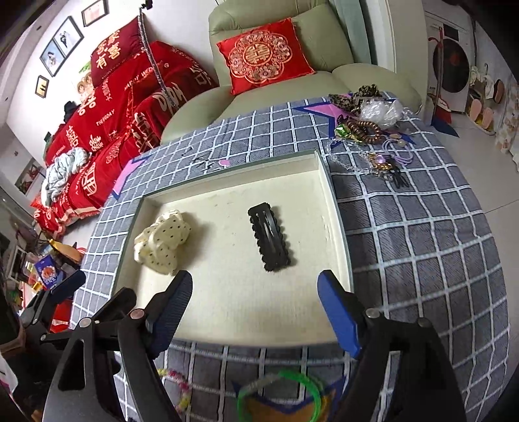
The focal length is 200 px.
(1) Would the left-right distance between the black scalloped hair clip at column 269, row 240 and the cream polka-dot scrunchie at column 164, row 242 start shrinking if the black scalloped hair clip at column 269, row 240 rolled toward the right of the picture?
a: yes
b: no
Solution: b
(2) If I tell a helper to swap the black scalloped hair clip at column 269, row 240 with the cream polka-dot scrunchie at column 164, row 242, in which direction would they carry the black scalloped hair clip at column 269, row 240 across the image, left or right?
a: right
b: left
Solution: b
